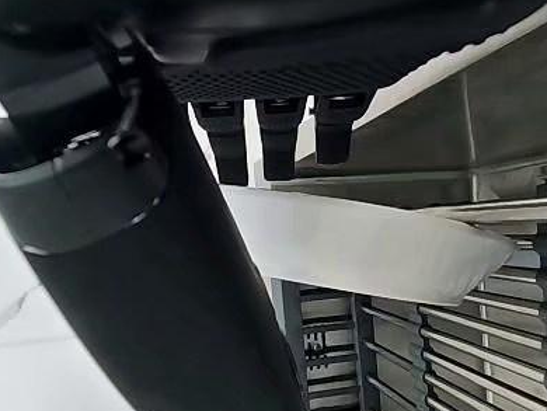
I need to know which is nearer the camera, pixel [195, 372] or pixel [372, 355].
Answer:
Pixel [195, 372].
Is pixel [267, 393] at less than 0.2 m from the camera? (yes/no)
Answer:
Yes.
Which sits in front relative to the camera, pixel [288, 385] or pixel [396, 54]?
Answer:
Pixel [396, 54].
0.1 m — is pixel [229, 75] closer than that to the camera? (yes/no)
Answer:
Yes.
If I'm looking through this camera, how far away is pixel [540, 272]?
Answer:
Approximately 0.206 m.
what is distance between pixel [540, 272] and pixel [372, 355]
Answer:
Approximately 0.225 m.
